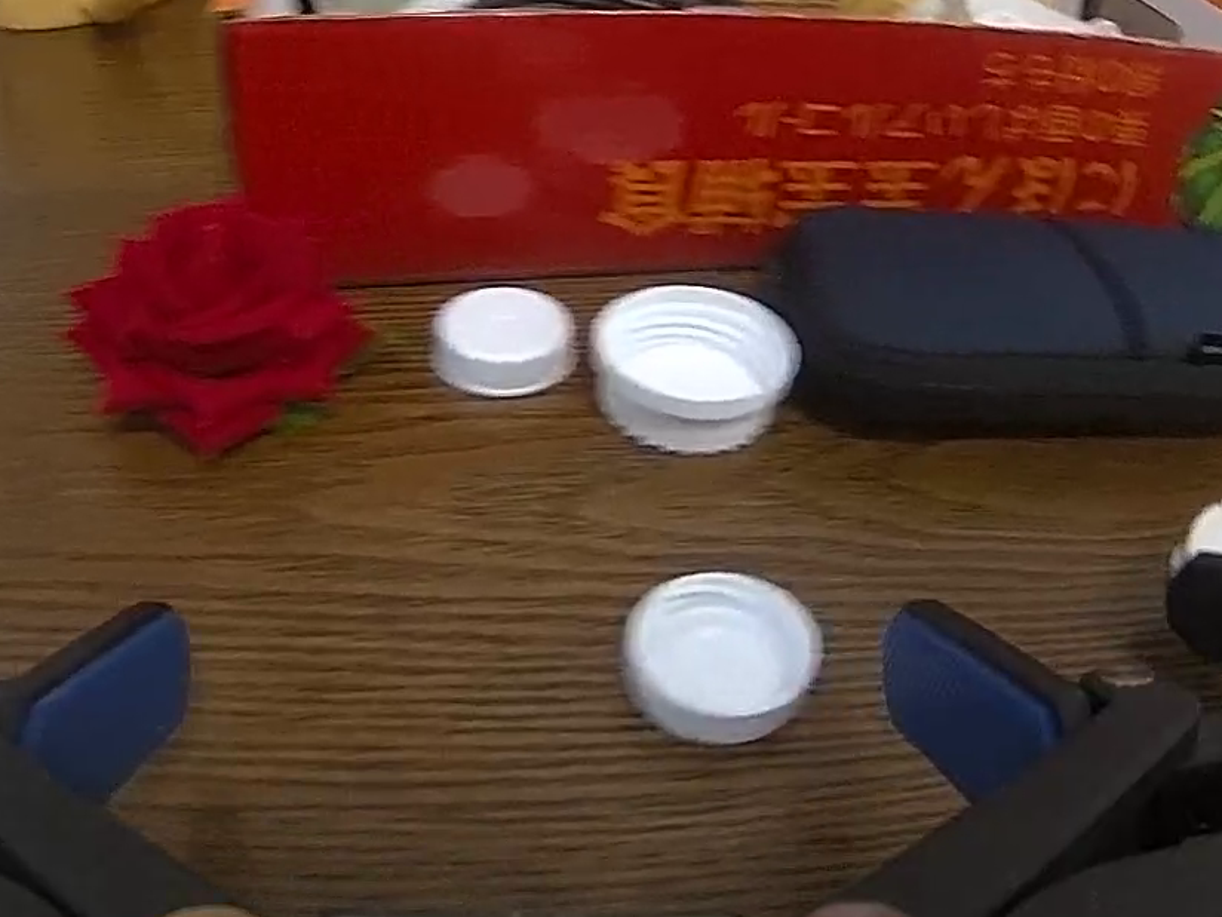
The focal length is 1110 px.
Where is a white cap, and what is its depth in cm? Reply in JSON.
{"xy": [722, 658], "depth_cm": 16.9}
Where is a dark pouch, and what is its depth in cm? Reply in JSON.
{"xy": [1049, 319], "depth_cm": 21.9}
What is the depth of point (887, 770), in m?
0.162
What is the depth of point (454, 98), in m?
0.240
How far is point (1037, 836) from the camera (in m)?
0.069
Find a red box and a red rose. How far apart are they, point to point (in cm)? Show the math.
Red box: pixel (782, 140), depth ~ 25.7 cm
Red rose: pixel (215, 325), depth ~ 20.9 cm
Difference in the image plane ~ 12.8 cm
Depth difference = 25.7 - 20.9 = 4.8 cm
Straight-line distance = sqrt(difference in the image plane**2 + depth difference**2) = sqrt(12.8**2 + 4.8**2) = 13.7 cm
